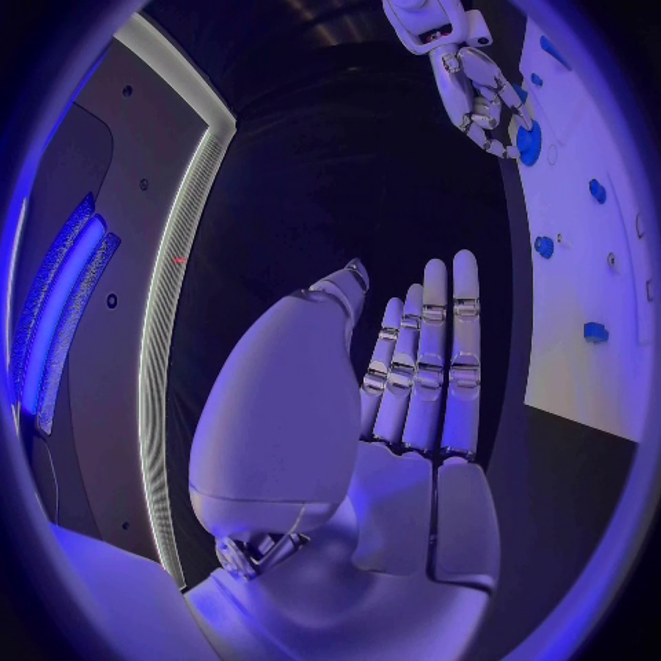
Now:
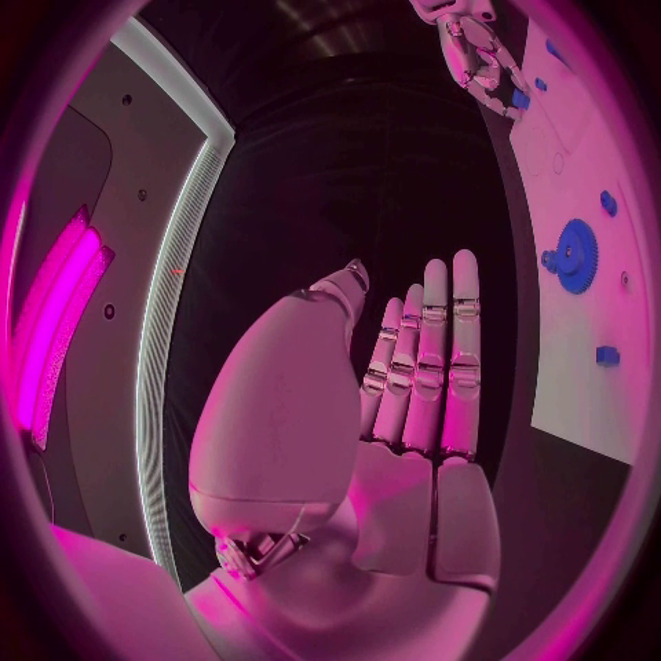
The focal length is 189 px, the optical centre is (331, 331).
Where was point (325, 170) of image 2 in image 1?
[327, 159]
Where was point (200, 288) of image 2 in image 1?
[202, 276]
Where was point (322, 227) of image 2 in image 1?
[324, 215]
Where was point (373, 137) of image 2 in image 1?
[375, 126]
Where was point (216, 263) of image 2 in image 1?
[218, 251]
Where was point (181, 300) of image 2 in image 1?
[183, 288]
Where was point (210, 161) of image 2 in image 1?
[211, 150]
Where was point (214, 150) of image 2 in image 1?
[215, 139]
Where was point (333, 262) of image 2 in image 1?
[335, 249]
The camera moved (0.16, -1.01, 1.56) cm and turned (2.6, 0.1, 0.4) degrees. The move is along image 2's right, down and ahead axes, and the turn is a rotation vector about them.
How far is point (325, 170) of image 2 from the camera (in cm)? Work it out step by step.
Same point in image 1: (327, 159)
Lens distortion: too large to triangulate
Estimated depth ≈ 71.9 cm
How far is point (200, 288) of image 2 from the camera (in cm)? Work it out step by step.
Same point in image 1: (202, 276)
Lens distortion: too large to triangulate
Estimated depth ≈ 87.6 cm
